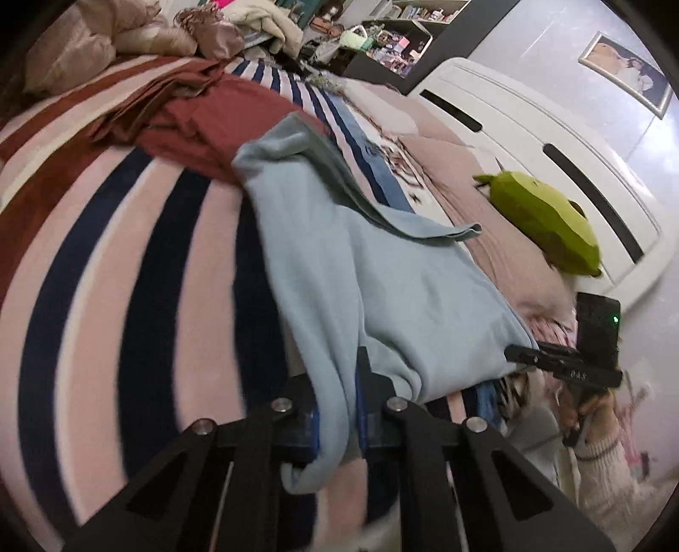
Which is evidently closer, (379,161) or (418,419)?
(418,419)

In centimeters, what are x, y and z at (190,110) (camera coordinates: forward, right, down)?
(19.8, -16.0, -19.1)

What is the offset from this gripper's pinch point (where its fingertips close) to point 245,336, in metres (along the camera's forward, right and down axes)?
(0.017, -0.056, -0.006)

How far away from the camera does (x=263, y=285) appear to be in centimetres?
17.7

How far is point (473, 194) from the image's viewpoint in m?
0.538

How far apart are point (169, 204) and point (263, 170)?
82mm

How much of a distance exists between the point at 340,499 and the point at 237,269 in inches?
6.48

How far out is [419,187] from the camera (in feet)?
1.811

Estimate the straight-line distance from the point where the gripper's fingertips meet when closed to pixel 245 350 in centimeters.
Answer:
5.6

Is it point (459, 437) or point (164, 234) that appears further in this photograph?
point (164, 234)

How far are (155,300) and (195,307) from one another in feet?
0.084

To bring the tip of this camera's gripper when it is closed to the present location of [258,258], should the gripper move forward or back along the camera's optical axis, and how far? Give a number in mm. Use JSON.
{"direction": "forward", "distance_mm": 59}

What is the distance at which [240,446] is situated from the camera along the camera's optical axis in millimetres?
58

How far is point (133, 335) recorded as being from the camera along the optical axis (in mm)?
106

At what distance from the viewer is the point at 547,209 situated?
1.444 feet

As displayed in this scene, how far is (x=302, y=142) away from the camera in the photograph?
0.675 ft

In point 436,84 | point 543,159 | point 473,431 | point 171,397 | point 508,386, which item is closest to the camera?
point 473,431

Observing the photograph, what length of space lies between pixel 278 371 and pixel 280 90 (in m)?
0.796

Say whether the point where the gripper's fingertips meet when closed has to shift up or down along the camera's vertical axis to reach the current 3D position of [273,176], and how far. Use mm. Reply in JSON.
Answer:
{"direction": "up", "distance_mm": 121}

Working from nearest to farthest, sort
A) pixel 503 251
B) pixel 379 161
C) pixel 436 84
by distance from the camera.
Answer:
1. pixel 503 251
2. pixel 379 161
3. pixel 436 84

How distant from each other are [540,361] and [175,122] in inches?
18.40

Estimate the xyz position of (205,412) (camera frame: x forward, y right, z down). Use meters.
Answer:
(0.108, -0.068, 0.063)

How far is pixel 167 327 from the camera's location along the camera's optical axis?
0.399ft

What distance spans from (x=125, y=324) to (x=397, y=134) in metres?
0.900

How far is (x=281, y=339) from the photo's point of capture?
0.527 ft

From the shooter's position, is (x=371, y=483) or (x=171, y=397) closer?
(x=171, y=397)

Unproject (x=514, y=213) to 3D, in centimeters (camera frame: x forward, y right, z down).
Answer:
(50.7, 42.6, -17.9)
